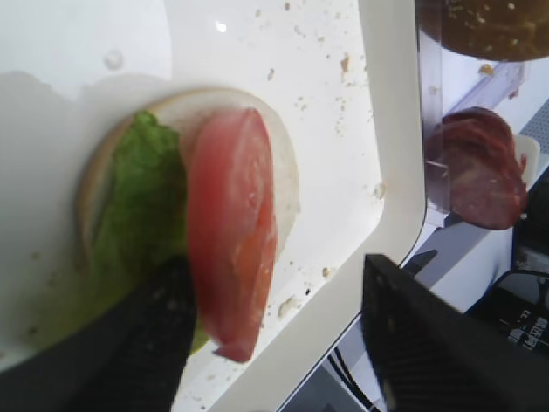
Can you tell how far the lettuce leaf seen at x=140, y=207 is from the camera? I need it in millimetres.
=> 130 mm
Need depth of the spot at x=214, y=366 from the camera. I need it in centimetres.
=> 21.5 cm
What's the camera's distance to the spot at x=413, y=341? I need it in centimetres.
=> 8.4 cm
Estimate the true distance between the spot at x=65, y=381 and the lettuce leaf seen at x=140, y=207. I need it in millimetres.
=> 73 mm
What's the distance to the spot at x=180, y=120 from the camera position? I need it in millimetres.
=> 136 mm
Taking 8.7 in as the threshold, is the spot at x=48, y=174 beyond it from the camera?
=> No
